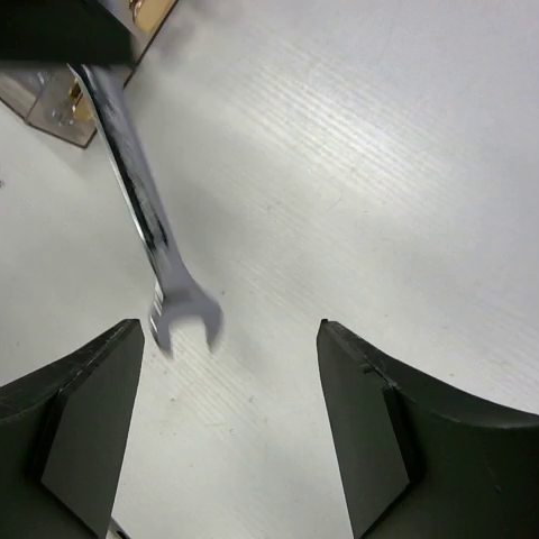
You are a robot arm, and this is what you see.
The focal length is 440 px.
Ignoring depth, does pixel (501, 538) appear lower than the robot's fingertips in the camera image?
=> yes
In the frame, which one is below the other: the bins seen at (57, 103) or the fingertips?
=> the fingertips
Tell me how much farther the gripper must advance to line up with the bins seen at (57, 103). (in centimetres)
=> 20.8 cm
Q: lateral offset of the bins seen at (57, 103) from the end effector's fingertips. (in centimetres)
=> left 12.1 cm
